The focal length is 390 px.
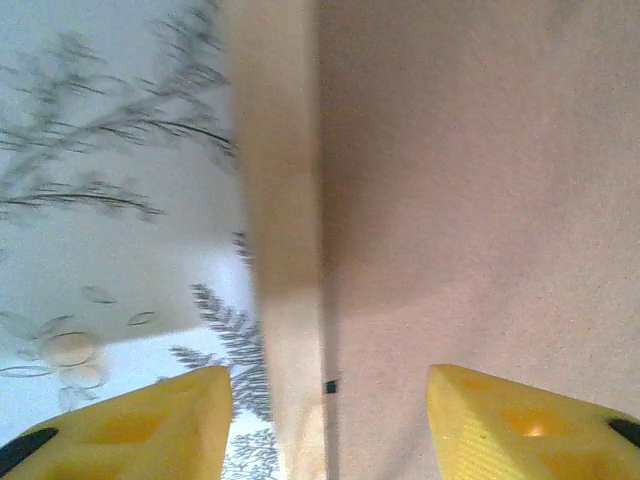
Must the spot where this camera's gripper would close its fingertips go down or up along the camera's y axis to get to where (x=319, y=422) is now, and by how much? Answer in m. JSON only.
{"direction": "down", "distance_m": 0.027}

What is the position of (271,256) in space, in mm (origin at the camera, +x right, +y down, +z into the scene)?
(-13, 4, 101)

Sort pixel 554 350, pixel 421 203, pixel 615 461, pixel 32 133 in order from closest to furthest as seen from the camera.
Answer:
pixel 615 461, pixel 32 133, pixel 421 203, pixel 554 350

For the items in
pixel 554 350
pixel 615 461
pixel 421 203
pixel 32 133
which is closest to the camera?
pixel 615 461

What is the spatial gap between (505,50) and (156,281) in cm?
10.0

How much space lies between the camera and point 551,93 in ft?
0.312

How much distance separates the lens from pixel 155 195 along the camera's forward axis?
8.7cm

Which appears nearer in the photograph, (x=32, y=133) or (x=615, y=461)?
(x=615, y=461)

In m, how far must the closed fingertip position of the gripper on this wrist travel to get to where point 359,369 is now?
0.033

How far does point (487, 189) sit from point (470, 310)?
40mm

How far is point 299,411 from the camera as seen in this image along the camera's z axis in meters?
0.128

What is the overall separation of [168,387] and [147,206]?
0.040 metres

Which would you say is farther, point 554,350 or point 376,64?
point 554,350

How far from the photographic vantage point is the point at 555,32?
89 mm

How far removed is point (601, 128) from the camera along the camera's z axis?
0.103 meters

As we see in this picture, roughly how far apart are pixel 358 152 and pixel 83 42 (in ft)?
0.194

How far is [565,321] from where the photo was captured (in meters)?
0.137

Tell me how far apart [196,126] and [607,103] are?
0.338ft

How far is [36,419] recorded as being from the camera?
0.348 feet

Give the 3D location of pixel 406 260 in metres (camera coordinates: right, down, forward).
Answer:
(0.023, 0.006, 0.110)

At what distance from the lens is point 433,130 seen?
3.73 inches

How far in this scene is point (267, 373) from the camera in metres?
0.120

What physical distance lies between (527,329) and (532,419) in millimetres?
71

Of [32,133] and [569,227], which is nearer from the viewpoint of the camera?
[32,133]

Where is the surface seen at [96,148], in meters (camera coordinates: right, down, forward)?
(-0.047, -0.019, 0.080)

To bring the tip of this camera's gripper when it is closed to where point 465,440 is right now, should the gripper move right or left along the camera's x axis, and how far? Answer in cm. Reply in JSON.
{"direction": "right", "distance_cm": 2.5}

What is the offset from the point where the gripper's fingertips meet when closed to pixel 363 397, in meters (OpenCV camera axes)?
(0.012, 0.019, 0.037)
